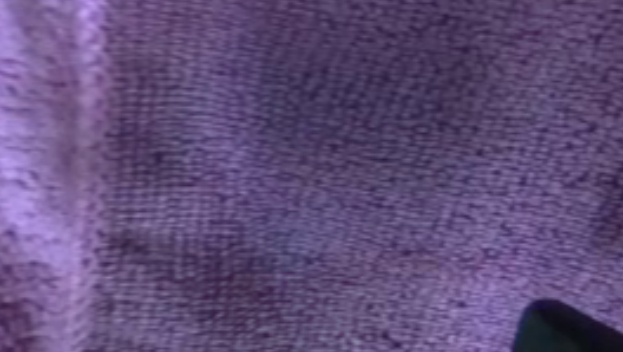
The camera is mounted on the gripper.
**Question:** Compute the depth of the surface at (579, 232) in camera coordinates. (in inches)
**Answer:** 4.8

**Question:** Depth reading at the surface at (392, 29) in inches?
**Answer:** 4.2

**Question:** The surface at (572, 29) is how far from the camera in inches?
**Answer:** 4.2

